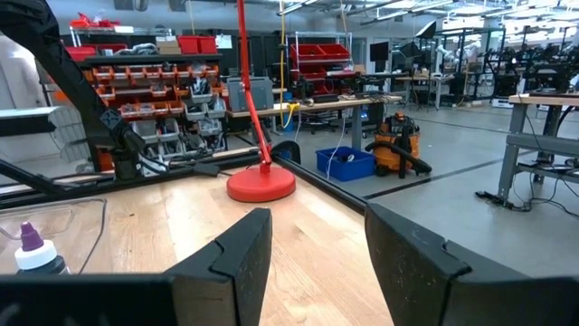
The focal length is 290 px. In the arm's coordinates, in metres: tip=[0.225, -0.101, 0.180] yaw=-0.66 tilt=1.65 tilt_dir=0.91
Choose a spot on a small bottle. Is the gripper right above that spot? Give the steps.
Small bottle: at (39, 261)
Going straight down, the gripper lands: below the picture
Gap right in the picture ≈ -0.244 m
Gap up in the picture ≈ 0.123 m
Picture right, in the arm's axes = (cos(yaw), sin(yaw)) = (cos(-0.66), sin(-0.66)) = (0.790, -0.613)
Picture up, in the arm's axes = (-sin(yaw), cos(yaw)) = (0.613, 0.790)
Move = gap right · picture right + gap up · picture up = -0.244 · (0.790, -0.613) + 0.123 · (0.613, 0.790) = (-0.117, 0.247) m
Target = tip + move = (0.225, -0.101) + (-0.117, 0.247) = (0.108, 0.146) m
Distance to move = √((-0.117)² + 0.247²) = 0.273 m
Lined up (within 0.02 m)? 0.273 ≥ 0.02, so no
